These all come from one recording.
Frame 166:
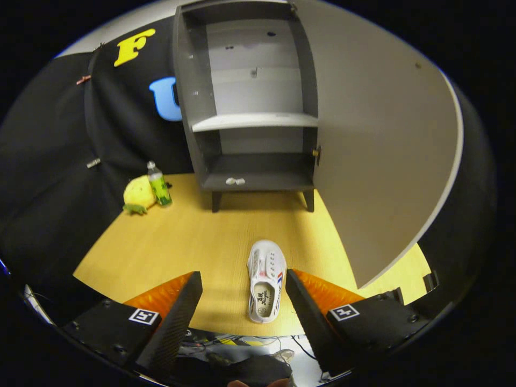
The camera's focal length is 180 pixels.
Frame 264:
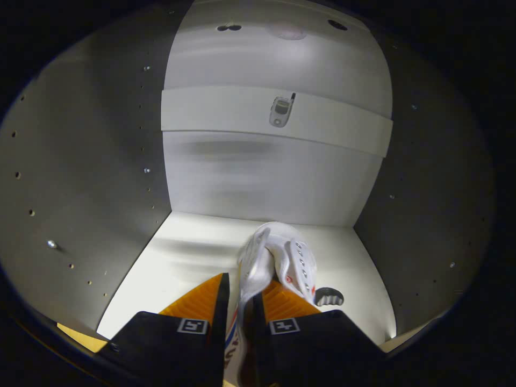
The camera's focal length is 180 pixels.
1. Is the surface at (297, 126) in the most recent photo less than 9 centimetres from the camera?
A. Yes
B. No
B. No
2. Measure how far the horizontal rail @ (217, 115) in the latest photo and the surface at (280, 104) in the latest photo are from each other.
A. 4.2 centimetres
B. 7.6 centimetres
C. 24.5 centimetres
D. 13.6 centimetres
B. 7.6 centimetres
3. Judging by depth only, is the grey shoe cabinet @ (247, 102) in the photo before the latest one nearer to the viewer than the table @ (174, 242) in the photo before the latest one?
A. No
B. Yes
A. No
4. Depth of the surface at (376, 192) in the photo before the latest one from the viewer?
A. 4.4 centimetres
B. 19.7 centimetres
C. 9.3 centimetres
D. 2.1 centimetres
B. 19.7 centimetres
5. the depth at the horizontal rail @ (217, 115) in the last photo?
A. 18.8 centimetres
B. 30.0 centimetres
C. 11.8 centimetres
A. 18.8 centimetres
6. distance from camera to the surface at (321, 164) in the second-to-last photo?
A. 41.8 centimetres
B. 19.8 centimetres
A. 41.8 centimetres
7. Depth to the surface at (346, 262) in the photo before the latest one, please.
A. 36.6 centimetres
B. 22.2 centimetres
A. 36.6 centimetres
